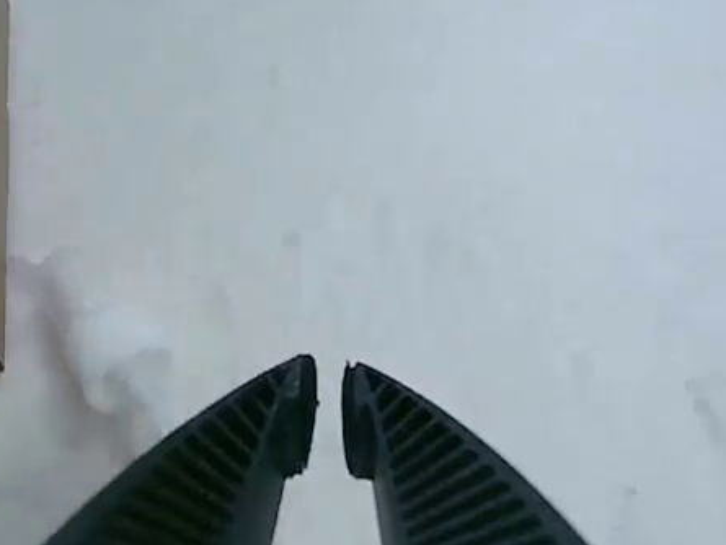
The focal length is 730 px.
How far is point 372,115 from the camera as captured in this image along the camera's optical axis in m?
0.277

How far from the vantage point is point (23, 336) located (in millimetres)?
210

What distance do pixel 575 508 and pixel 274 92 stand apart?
0.177 metres

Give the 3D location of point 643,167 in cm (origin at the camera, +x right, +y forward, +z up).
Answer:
(10.7, 28.1, 4.0)

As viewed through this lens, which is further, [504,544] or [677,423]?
[677,423]

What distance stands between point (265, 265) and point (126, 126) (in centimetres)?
7.5

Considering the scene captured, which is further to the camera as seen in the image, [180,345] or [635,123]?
[635,123]

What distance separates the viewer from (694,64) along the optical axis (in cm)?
32.2

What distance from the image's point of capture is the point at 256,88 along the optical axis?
27.6 cm

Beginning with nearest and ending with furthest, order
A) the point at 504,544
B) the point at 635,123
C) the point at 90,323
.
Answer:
the point at 504,544 < the point at 90,323 < the point at 635,123

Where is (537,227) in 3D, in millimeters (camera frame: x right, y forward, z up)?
(61, 257, 16)

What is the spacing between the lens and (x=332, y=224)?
24.6 cm

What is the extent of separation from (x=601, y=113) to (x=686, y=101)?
0.134ft

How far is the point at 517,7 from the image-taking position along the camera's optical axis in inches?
12.94

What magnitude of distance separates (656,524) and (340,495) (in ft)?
0.294

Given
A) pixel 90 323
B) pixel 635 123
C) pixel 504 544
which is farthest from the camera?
pixel 635 123

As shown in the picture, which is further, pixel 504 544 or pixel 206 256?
pixel 206 256

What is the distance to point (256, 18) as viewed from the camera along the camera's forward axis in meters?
0.299

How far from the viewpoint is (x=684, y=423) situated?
22.6cm

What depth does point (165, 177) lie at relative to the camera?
0.247 metres

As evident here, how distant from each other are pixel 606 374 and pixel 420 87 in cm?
13.2

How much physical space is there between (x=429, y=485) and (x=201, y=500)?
3.0 centimetres

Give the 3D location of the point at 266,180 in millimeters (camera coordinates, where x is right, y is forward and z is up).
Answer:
(-33, 252, 32)
